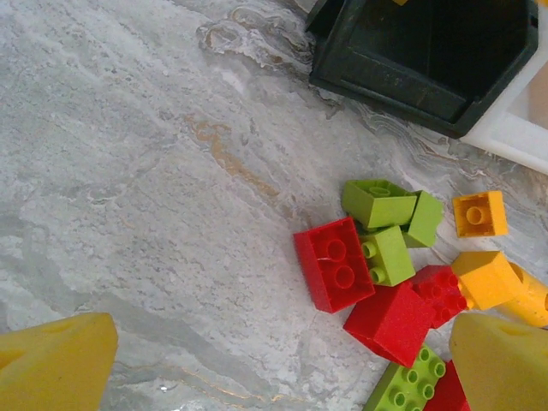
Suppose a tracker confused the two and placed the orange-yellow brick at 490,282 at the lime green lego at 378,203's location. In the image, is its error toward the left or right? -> left
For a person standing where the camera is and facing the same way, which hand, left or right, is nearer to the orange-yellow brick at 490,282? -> right
